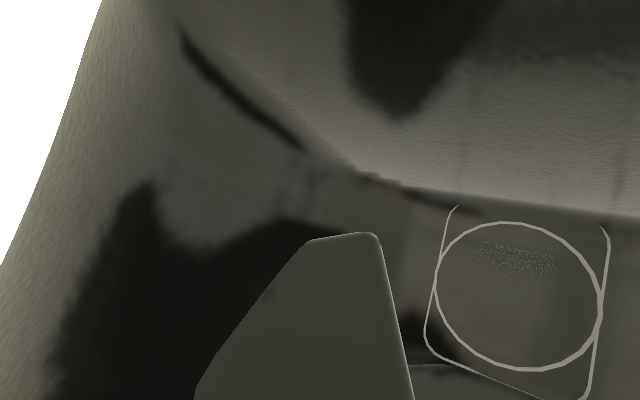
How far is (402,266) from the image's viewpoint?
0.063m

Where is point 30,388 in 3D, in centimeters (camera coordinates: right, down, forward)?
(-2.0, 1.3, 2.2)

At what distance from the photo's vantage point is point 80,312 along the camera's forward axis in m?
0.025

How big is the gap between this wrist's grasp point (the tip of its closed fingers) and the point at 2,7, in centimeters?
19.0

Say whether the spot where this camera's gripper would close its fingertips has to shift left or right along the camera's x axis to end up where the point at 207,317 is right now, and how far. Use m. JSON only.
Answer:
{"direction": "left", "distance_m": 0.020}

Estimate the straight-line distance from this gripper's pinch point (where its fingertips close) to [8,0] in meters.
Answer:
0.193

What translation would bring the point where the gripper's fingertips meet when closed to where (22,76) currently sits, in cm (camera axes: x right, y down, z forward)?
(-16.4, -5.4, 1.0)

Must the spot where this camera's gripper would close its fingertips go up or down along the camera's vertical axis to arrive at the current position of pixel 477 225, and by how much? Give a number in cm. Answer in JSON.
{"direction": "down", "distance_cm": 1.8}

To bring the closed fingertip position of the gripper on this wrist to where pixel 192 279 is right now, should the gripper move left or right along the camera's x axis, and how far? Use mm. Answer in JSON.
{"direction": "left", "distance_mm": 20}

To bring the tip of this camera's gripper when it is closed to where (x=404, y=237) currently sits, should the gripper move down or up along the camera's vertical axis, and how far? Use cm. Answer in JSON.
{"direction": "down", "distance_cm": 2.0}

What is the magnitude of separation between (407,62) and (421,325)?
0.051 m

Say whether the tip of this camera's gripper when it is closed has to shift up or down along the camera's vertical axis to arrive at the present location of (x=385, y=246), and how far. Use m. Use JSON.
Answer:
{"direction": "down", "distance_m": 0.022}

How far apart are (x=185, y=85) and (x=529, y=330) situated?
0.204 ft

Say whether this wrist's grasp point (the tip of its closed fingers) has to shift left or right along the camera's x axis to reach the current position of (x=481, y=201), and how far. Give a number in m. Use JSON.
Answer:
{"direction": "right", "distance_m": 0.025}

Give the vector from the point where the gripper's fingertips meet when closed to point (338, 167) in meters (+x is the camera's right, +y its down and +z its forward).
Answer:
(-0.001, 0.007, -0.099)

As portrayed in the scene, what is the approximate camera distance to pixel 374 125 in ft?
0.124

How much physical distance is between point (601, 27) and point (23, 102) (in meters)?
0.233

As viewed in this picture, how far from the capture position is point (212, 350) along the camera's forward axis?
1.69 inches

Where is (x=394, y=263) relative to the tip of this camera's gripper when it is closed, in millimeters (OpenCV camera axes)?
(10, 26, -94)

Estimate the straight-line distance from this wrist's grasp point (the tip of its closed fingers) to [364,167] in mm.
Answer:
101
